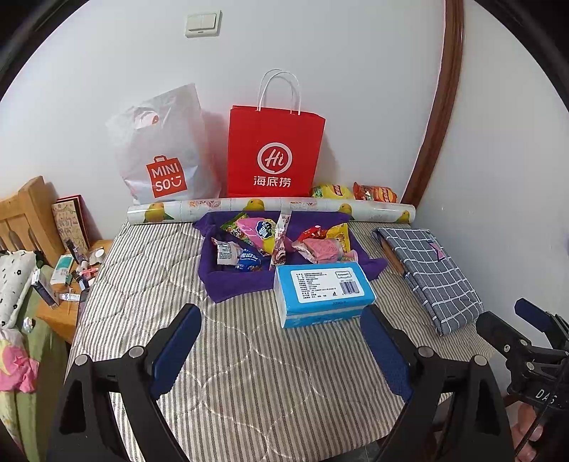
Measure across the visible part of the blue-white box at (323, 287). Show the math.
Actual size ≈ 9.9 cm
Edges: (320, 264), (329, 321)
Size in pixels = sqrt((329 - 320)^2 + (321 - 264)^2) = 58 px
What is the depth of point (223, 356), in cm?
28.2
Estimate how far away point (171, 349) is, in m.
0.075
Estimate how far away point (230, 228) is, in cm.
46.8
